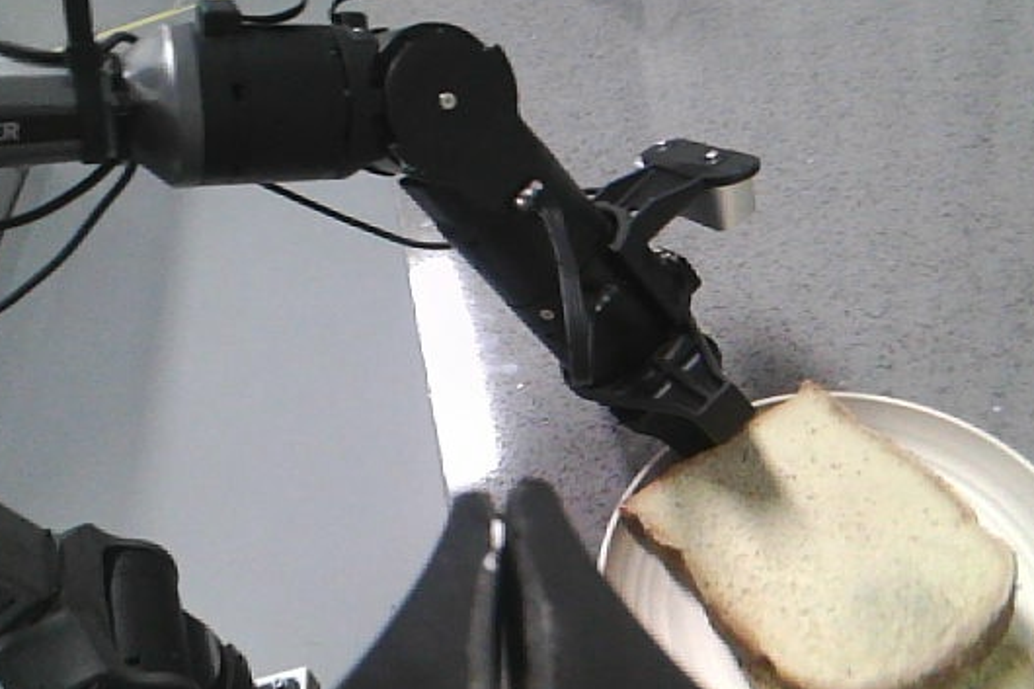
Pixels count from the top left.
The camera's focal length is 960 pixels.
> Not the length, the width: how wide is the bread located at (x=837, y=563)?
10.5 cm.
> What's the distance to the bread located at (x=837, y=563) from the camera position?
37.1 cm.
